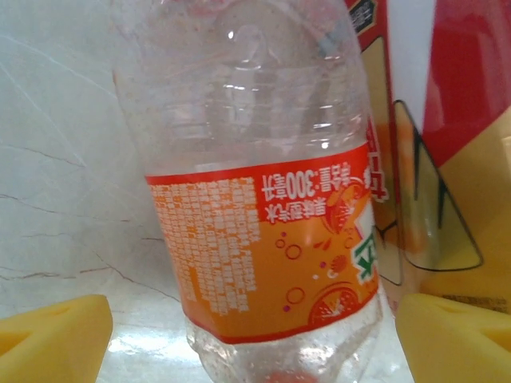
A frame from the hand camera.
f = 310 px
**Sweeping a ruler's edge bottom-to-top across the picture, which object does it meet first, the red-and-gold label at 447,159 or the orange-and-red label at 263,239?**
the orange-and-red label

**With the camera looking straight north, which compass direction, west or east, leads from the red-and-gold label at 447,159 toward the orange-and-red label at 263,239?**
west

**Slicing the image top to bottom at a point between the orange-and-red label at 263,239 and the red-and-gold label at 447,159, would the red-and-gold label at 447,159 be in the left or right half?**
right

